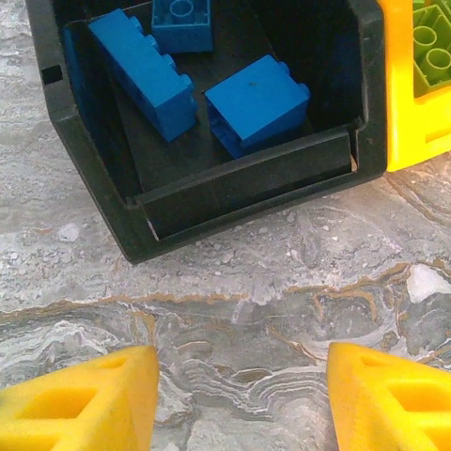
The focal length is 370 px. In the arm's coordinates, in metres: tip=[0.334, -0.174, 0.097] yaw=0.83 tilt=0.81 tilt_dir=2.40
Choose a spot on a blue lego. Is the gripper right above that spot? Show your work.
Blue lego: pixel (258, 105)
Going straight down, the gripper lands at: (240, 366)
Offset right in the image ≈ 0.009 m
Offset up in the image ≈ 0.112 m
Image right, in the arm's axes = (cos(yaw), sin(yaw)) = (cos(0.83), sin(0.83)) = (0.675, 0.738)
Image up, in the arm's axes = (-sin(yaw), cos(yaw)) = (-0.738, 0.675)
Move = offset right * image right + offset up * image up = 0.009 * (0.675, 0.738) + 0.112 * (-0.738, 0.675) = (-0.077, 0.082) m
Goal = tip + move = (0.334, -0.174) + (-0.077, 0.082) = (0.257, -0.092) m
Length of the move = sqrt((-0.077)^2 + 0.082^2) = 0.112 m
Lined up (within 0.02 m)? 0.112 >= 0.02, so no
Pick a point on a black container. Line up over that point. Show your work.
Black container: pixel (162, 194)
Going straight down, the gripper lands at: (240, 366)
Offset right in the image ≈ -0.030 m
Offset up in the image ≈ 0.063 m
Image right, in the arm's axes = (cos(yaw), sin(yaw)) = (cos(0.83), sin(0.83)) = (0.675, 0.738)
Image up, in the arm's axes = (-sin(yaw), cos(yaw)) = (-0.738, 0.675)
Move = offset right * image right + offset up * image up = -0.030 * (0.675, 0.738) + 0.063 * (-0.738, 0.675) = (-0.067, 0.020) m
Goal = tip + move = (0.334, -0.174) + (-0.067, 0.020) = (0.267, -0.154) m
Length of the move = sqrt((-0.067)^2 + 0.020^2) = 0.070 m
Lined up already (within 0.02 m)? 0.070 >= 0.02, so no
